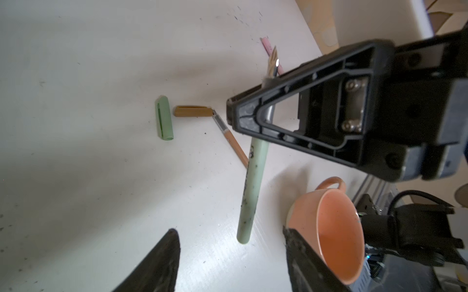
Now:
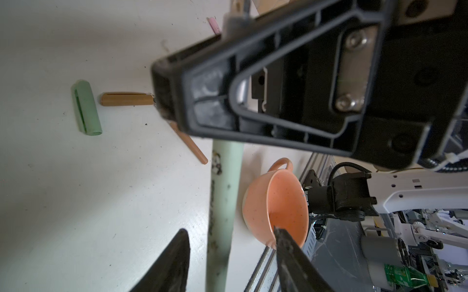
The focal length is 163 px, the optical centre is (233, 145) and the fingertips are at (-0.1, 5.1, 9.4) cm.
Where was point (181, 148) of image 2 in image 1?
[232, 157]
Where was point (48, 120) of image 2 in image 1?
[138, 126]
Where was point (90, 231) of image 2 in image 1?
[158, 219]
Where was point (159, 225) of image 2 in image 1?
[209, 225]
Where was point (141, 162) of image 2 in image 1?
[199, 166]
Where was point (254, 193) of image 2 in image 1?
[301, 210]
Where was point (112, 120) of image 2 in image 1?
[181, 128]
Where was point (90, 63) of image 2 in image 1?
[169, 82]
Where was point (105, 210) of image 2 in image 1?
[170, 204]
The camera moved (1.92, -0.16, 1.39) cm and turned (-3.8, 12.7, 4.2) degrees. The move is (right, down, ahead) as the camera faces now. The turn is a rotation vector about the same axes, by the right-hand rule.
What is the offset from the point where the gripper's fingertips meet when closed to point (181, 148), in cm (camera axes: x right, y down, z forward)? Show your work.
Same point in image 1: (232, 157)
Lens distortion: small
Corrected for the turn = (232, 157) rotated by (3.8, -12.7, -4.2) degrees = (196, 148)
Shift in x = 196 − 181 = 15 px
Pixels from centre = 196 − 233 = -37 px
Depth = (focal length × move right − pixels from centre × move ahead) ÷ shift = (163 × 1.92 − (-37) × 1.39) ÷ 15 = (312.96 − (-51.43)) ÷ 15 = 364.39 ÷ 15 = 24.3 cm
Right of the camera = (x − centre x) × depth ÷ focal length = (181 − 233) × 24.3 ÷ 163 = -7.8 cm
Down from the camera = (y − centre y) × depth ÷ focal length = (148 − 145) × 24.3 ÷ 163 = 0.4 cm
From the fingertips = (right, down, depth) − fingertips = (-7.8, 0.4, 24.3) − (-0.1, 5.1, 9.4) = (-7.7, -4.7, 14.9) cm
If I closed now, would that point be between the fingertips? no
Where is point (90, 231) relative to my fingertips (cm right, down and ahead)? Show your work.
Same point in image 1: (158, 219)
Lens distortion: small
Corrected for the turn = (158, 219) rotated by (3.8, -12.7, -4.2) degrees = (118, 222)
Shift in x = 118 − 90 = 28 px
Pixels from centre = 118 − 233 = -115 px
Depth = (focal length × move right − pixels from centre × move ahead) ÷ shift = (163 × 1.92 − (-115) × 1.39) ÷ 28 = (312.96 − (-159.85)) ÷ 28 = 472.81 ÷ 28 = 16.9 cm
Right of the camera ≈ -14.9 cm
Down from the camera ≈ 8.3 cm
From the fingertips = (right, down, depth) − fingertips = (-14.9, 8.3, 16.9) − (-0.1, 5.1, 9.4) = (-14.8, 3.2, 7.5) cm
If I closed now, would that point be between the fingertips? no
